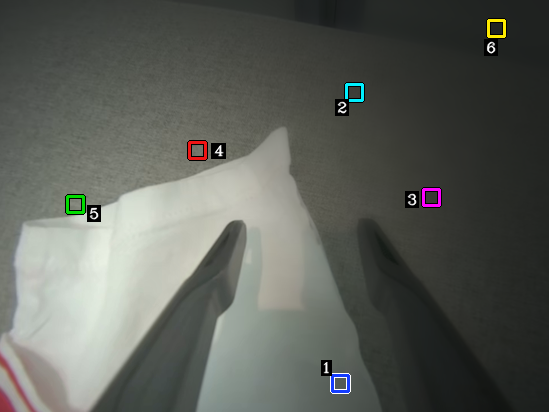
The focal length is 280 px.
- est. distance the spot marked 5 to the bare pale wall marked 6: 503 millimetres.
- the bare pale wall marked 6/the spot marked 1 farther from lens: The bare pale wall marked 6.
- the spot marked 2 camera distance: 141 millimetres.
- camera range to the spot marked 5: 131 millimetres.
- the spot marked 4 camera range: 135 millimetres.
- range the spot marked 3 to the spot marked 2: 64 millimetres.
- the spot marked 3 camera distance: 122 millimetres.
